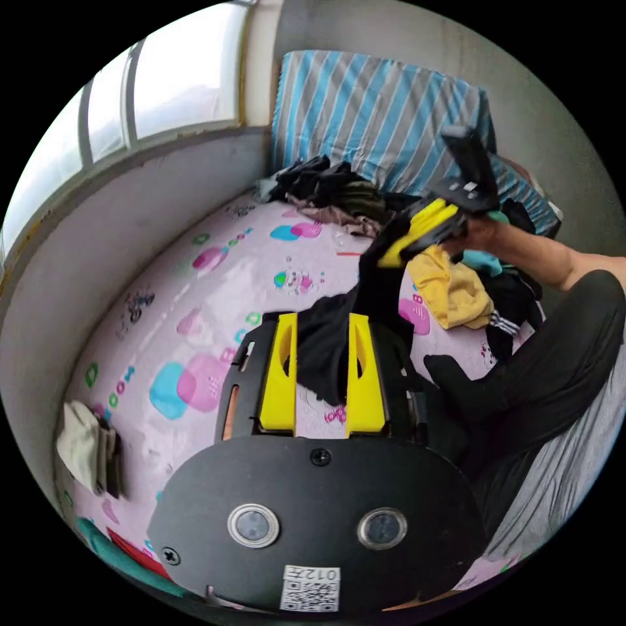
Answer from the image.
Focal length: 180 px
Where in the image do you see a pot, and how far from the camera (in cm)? I can't spot any pot.
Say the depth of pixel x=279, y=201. approximately 91.4 cm
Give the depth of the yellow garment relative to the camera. approximately 49.5 cm
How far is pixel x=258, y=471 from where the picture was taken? approximately 4.2 cm
